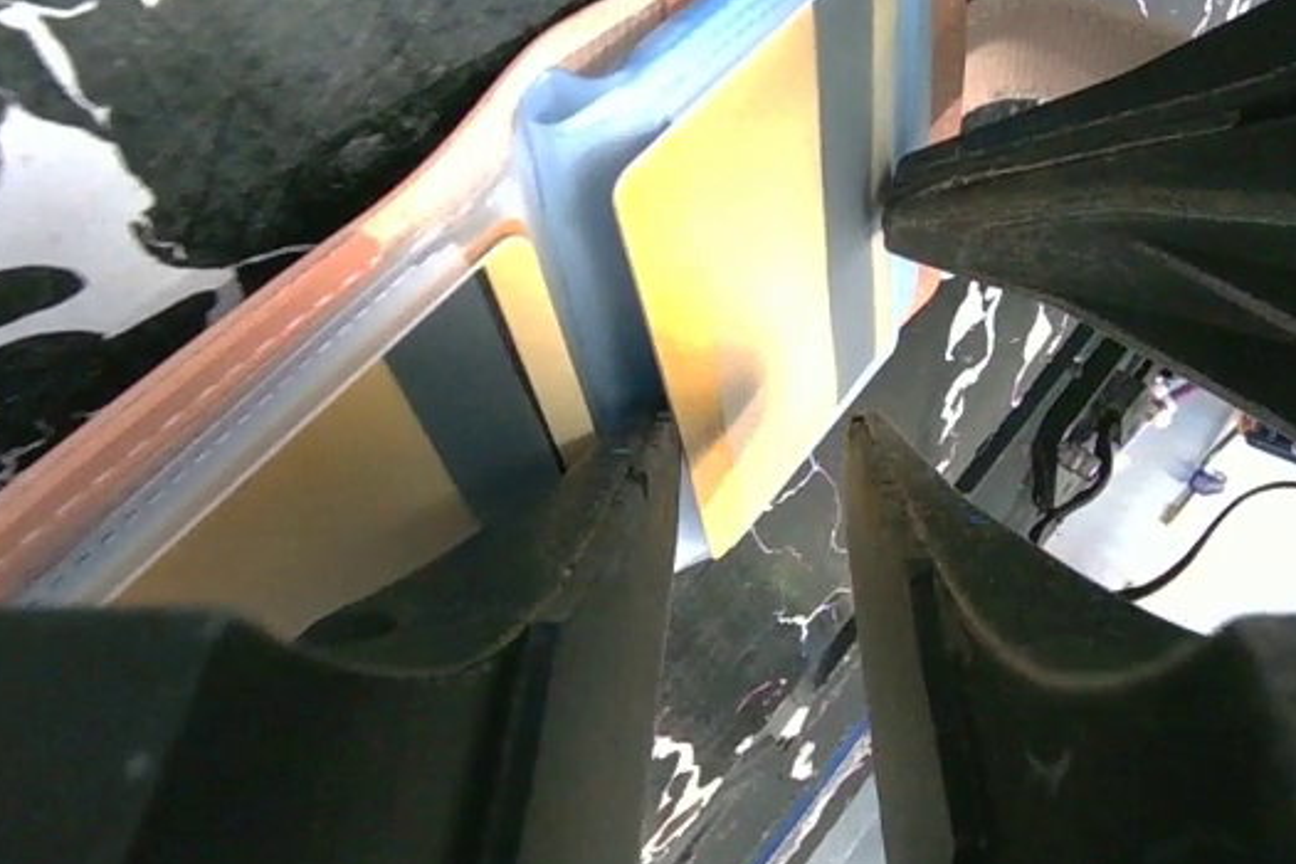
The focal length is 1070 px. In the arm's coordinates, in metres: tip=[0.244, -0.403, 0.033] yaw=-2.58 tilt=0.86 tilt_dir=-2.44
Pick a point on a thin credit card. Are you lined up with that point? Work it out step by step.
Thin credit card: pixel (455, 433)
Where the gripper would land if lowered straight down: (715, 395)
Offset right in the image: about -0.037 m
Offset up in the image: about 0.023 m, after correcting for the viewing angle (in raw pixels, the point is below the landing spot)
Image right, in the arm's axes = (cos(yaw), sin(yaw)) = (cos(-2.58), sin(-2.58)) = (-0.846, -0.533)
Image up, in the arm's axes = (-sin(yaw), cos(yaw)) = (0.533, -0.846)
Move = offset right * image right + offset up * image up = -0.037 * (-0.846, -0.533) + 0.023 * (0.533, -0.846) = (0.044, 0.000) m
Target = tip + move = (0.244, -0.403) + (0.044, 0.000) = (0.288, -0.403) m
Length of the move = sqrt(0.044^2 + 0.000^2) = 0.044 m
Lined up (within 0.02 m)? 0.044 >= 0.02, so no
